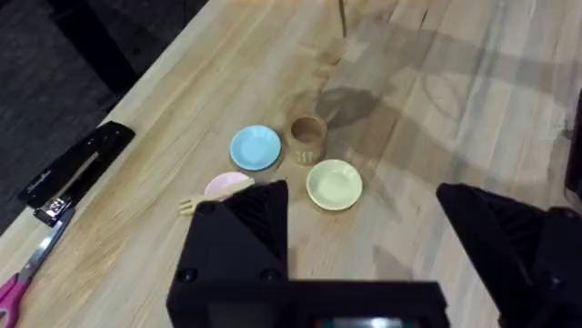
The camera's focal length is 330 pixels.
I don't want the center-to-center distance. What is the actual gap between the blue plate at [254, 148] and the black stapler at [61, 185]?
16.5cm
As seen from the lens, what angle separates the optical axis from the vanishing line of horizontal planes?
63°
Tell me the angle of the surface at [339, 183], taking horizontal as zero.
3°
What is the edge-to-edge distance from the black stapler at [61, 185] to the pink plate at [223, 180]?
16.2cm
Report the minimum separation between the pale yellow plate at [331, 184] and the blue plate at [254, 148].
5.7cm
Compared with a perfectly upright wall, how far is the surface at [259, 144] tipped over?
84°
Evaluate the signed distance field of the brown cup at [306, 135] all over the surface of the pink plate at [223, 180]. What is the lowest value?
7.0cm
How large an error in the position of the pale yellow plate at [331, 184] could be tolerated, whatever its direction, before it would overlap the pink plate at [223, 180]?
8.6cm
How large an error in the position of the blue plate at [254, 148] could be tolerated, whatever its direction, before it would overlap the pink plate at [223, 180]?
1.1cm
